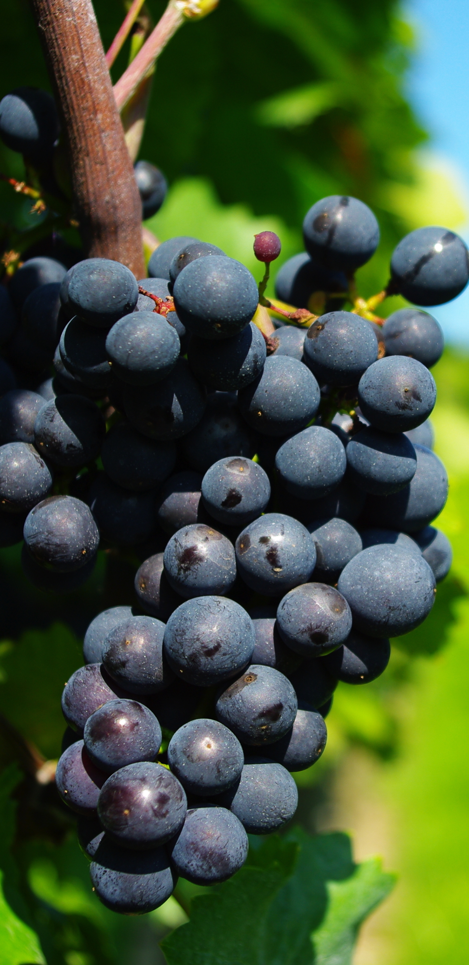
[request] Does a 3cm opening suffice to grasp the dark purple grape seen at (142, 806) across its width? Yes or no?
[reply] yes
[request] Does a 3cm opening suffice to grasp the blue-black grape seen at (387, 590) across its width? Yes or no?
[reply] yes
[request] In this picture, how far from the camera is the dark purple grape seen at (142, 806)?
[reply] 15.2cm
